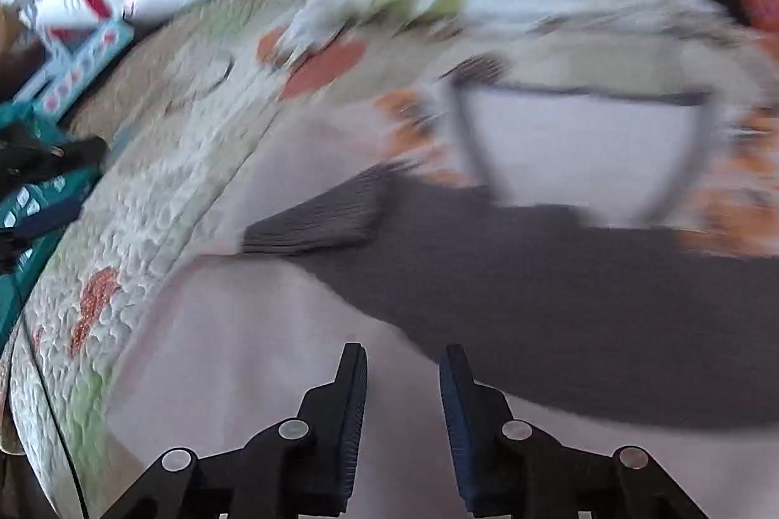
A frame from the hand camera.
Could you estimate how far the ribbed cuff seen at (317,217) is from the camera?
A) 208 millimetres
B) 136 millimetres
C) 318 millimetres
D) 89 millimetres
A) 208 millimetres
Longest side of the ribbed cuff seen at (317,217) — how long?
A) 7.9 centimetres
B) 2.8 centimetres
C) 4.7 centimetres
A) 7.9 centimetres
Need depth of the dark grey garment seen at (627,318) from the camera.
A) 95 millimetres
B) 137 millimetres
B) 137 millimetres
